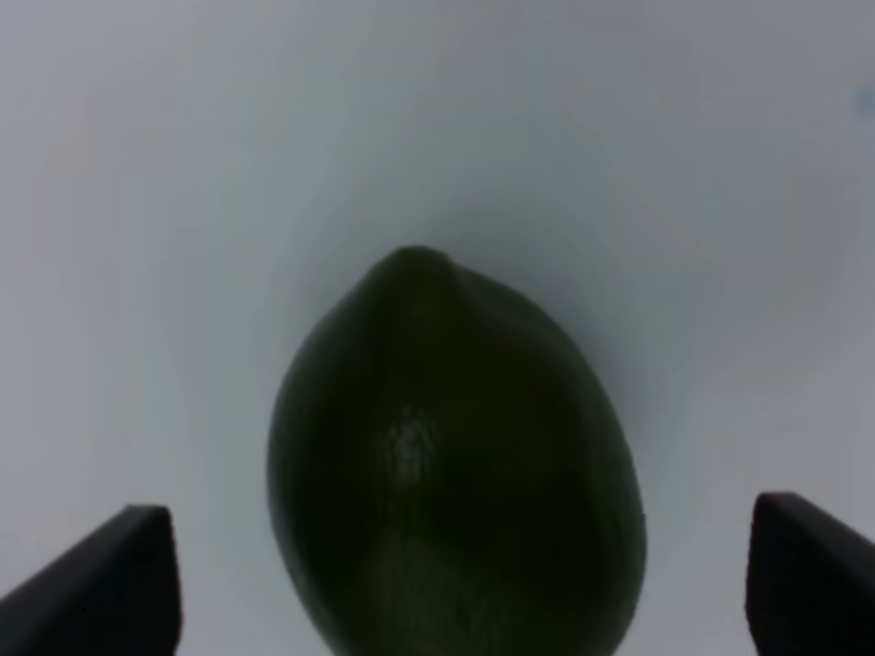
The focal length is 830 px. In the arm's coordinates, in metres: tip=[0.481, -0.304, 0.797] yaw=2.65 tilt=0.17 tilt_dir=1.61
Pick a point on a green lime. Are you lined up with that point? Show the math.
Green lime: pixel (451, 465)
Spot straight below the gripper: (458, 538)
Offset right in the picture: about -0.001 m
Offset up in the picture: about 0.011 m
Picture right, in the arm's axes = (cos(yaw), sin(yaw)) = (cos(2.65), sin(2.65)) = (-0.882, 0.472)
Picture up, in the arm's axes = (-sin(yaw), cos(yaw)) = (-0.472, -0.882)
Move = offset right * picture right + offset up * picture up = -0.001 * (-0.882, 0.472) + 0.011 * (-0.472, -0.882) = (-0.004, -0.010) m
Target = tip + move = (0.481, -0.304) + (-0.004, -0.010) = (0.477, -0.314) m
Distance to move = sqrt((-0.004)^2 + (-0.010)^2) = 0.011 m
Lined up (within 0.02 m)? 0.011 < 0.02, so yes
